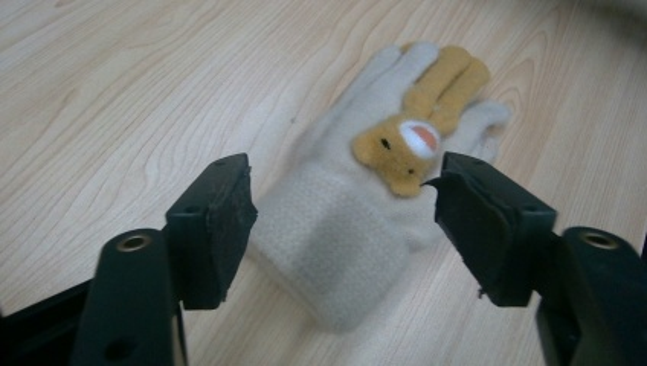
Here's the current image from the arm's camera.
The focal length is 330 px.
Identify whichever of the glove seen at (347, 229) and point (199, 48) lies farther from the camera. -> Point (199, 48)
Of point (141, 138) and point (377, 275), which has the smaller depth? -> Point (377, 275)
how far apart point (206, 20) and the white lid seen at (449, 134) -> This photo doesn't show any white lid.
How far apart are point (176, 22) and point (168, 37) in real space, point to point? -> 1.5 cm
